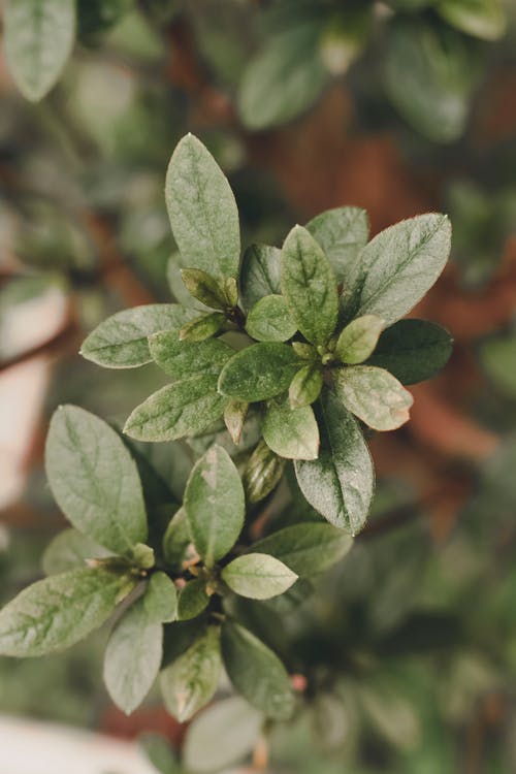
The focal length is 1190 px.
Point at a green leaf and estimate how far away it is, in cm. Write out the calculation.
Position in the image: (95, 480)
Endpoints: (60, 408), (130, 553)
Span in pixels = √((130 − 60)² + (553 − 408)²) = 161 px
True span ≈ 3.4 cm
Distance from the camera = focal length × true span ÷ span in pixels = 1190 × 3.4 ÷ 161 = 25.1 cm
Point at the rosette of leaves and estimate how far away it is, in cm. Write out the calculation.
Position in the image: (286, 336)
Endpoints: (178, 271), (407, 411)
Span in pixels = √((407 − 178)² + (411 − 271)²) = 268 px
True span ≈ 5.2 cm
Distance from the camera = focal length × true span ÷ span in pixels = 1190 × 5.2 ÷ 268 = 23.1 cm
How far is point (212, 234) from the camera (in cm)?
23.6
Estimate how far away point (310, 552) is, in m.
0.256
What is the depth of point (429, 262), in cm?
22.4
